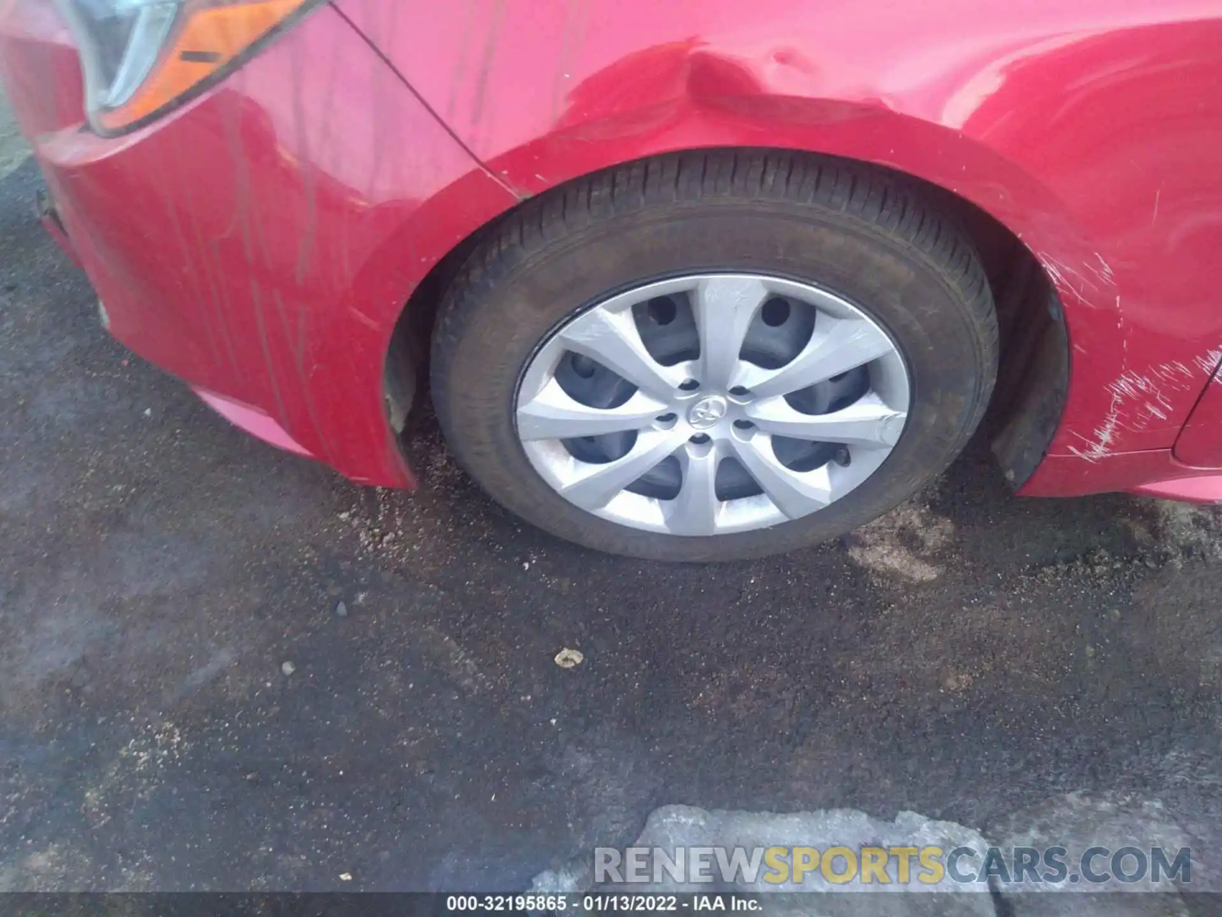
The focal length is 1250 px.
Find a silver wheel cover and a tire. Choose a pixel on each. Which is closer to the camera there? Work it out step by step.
Silver wheel cover: at (713, 402), depth: about 143.7 cm
Tire: at (715, 234), depth: about 126.5 cm
Comparison: 126.5 < 143.7
Closer: tire
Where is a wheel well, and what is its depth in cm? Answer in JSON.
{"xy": [1006, 281], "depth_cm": 145.3}
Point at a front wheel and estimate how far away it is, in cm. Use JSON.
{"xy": [716, 353], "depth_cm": 137.2}
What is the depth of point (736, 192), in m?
1.239
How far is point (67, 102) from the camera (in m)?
1.293
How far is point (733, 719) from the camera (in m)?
1.542
